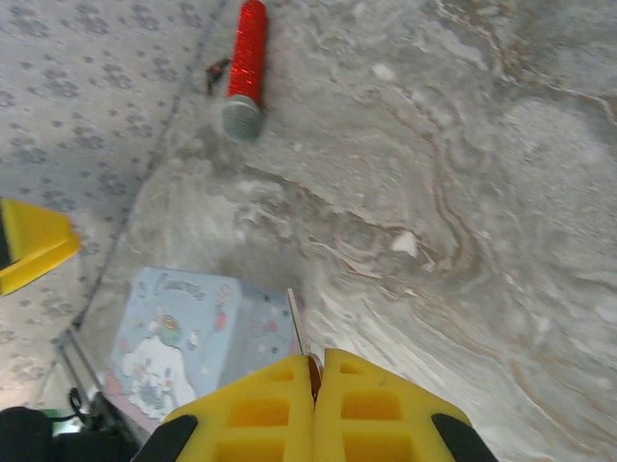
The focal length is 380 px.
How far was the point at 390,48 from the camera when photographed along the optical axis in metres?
0.363

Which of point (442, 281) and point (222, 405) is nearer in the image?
point (222, 405)

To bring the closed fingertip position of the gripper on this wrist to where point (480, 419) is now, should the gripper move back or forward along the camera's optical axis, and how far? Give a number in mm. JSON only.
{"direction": "forward", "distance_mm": 123}

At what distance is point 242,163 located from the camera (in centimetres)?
46.8

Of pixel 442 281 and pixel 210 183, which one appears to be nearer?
pixel 442 281

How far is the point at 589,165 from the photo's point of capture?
8.74 inches

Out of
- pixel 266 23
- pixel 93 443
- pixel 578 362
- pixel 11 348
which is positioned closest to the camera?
pixel 578 362

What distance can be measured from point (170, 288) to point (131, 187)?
1.398 feet

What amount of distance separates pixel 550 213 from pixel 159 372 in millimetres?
310

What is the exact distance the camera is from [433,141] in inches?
11.75

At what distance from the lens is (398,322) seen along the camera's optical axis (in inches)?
10.56

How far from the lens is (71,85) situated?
595 millimetres

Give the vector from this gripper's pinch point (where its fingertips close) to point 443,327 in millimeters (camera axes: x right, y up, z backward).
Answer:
(87, -28, -153)

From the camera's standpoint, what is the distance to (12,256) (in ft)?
0.644

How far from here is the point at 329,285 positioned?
0.319 m

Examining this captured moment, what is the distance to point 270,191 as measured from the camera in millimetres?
414

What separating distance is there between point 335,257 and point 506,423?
6.64 inches

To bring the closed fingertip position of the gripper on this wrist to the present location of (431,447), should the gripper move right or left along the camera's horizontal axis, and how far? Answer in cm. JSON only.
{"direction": "right", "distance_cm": 1.7}

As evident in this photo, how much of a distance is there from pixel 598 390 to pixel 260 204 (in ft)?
1.058

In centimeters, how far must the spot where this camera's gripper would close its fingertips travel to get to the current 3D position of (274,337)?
21.4

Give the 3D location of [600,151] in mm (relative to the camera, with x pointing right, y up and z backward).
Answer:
(172, 47, -221)

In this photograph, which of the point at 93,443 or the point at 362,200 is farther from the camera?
the point at 93,443

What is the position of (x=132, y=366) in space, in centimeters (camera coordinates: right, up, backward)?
(-16.0, -12.2, -33.8)

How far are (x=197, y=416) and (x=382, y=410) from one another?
34mm

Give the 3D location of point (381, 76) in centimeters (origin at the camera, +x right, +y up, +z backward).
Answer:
(6.8, 14.9, -36.0)

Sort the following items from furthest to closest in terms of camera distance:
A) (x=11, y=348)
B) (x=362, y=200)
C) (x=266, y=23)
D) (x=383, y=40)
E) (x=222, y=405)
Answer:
(x=11, y=348) > (x=266, y=23) > (x=383, y=40) > (x=362, y=200) > (x=222, y=405)

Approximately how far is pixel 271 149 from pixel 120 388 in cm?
28.7
